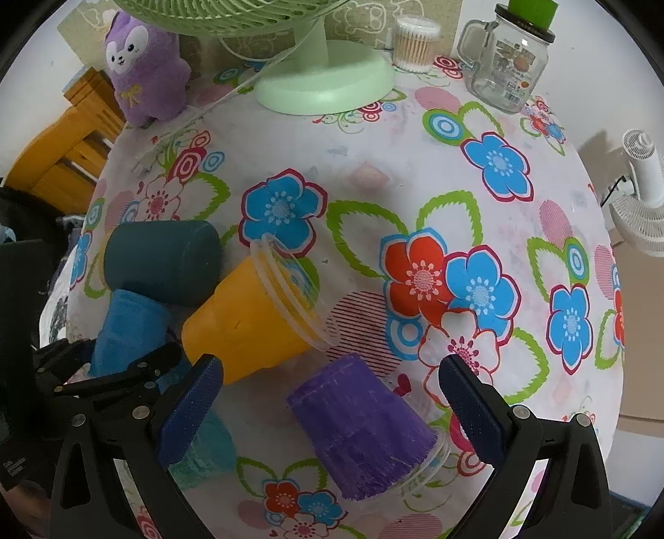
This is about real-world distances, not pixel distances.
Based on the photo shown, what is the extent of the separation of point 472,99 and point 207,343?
0.375m

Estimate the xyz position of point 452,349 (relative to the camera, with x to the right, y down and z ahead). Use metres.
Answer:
(0.088, 0.058, 0.169)

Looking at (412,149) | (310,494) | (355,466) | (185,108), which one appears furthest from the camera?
(185,108)

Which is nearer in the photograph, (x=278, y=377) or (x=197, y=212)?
(x=278, y=377)

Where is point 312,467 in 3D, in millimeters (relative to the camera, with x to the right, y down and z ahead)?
(-14, 149, 153)

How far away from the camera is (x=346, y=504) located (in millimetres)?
140

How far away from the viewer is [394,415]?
0.374ft

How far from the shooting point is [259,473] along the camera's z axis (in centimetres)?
15.3

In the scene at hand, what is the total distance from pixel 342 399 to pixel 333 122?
0.804 ft

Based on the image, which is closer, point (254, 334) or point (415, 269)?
point (254, 334)

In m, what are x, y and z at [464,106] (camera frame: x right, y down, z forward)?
(0.158, -0.198, 0.234)

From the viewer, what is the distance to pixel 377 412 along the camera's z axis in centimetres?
11.4

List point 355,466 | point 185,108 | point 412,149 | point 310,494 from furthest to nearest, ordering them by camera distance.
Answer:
point 185,108, point 412,149, point 310,494, point 355,466

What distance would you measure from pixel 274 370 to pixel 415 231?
0.151 meters

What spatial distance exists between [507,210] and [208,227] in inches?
10.03

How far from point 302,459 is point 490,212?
10.09 inches

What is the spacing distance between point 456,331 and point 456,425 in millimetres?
73

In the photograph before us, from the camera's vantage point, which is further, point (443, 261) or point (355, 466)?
point (443, 261)

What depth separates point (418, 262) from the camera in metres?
0.189

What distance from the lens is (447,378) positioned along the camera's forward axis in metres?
0.099

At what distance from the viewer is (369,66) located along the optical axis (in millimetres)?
234

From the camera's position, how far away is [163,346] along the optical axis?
15.0 centimetres

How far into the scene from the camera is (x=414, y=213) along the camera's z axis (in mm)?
200
